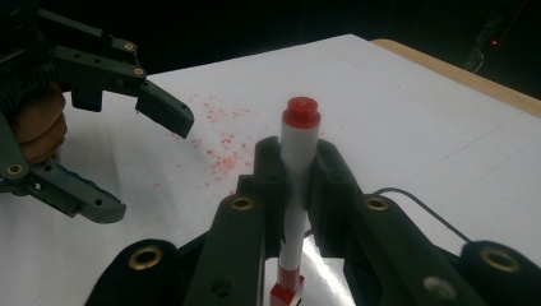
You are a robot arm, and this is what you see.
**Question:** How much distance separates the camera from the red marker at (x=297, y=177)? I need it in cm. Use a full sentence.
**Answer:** Measured from the camera, the red marker at (x=297, y=177) is 9.1 centimetres away.

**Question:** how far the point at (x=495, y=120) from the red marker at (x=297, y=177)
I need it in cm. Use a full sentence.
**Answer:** Going straight from the point at (x=495, y=120) to the red marker at (x=297, y=177) covers 31.4 centimetres.

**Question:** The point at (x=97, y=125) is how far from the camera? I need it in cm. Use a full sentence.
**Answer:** Relative to the camera, the point at (x=97, y=125) sits at a depth of 26.2 centimetres.

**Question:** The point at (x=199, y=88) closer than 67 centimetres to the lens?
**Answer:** yep

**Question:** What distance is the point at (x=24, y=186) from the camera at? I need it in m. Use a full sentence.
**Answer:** Seen from the camera, the point at (x=24, y=186) lies at a depth of 0.124 metres.

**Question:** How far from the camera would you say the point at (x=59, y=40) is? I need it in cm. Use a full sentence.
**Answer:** The point at (x=59, y=40) sits 17.3 centimetres from the camera.

